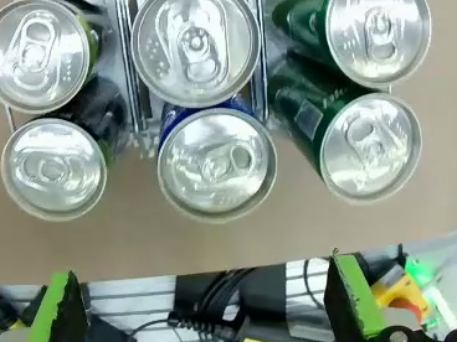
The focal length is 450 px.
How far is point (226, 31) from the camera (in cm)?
17.0
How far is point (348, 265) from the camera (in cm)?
12.6
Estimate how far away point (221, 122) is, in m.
0.182
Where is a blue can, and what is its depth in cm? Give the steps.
Location: (217, 157)
Opposite edges: (158, 159), (276, 159)
Size in pixels = 276 − 158 = 118 px
Actual size ≈ 5.0 cm
Distance from the camera = focal length × actual size / size in pixels = 450 × 5.0 / 118 = 19.1 cm
